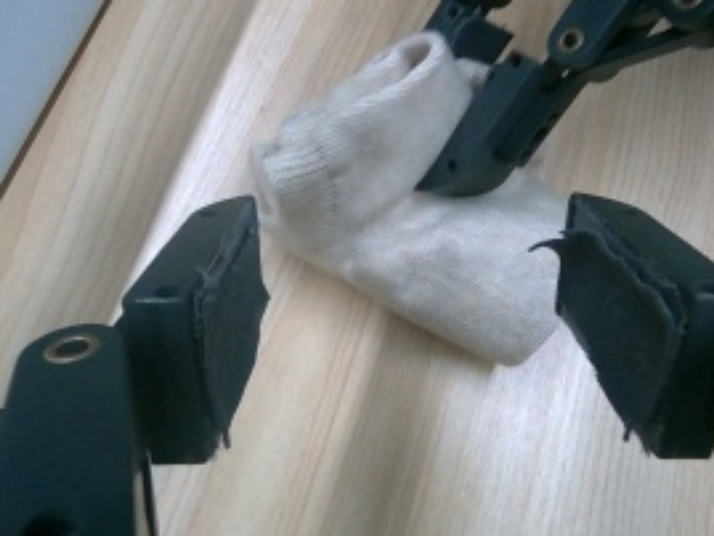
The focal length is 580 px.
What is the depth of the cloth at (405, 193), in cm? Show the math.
True size ~ 8.1 cm
Endpoints: (333, 90), (522, 360)
Apparent size = sqrt((522 - 333)**2 + (360 - 90)**2) = 330 px
Distance = focal length * true size / apparent size = 580 * 8.1 / 330 = 14.2 cm
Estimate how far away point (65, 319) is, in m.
0.15
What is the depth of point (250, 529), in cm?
14.1
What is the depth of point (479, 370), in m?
0.16
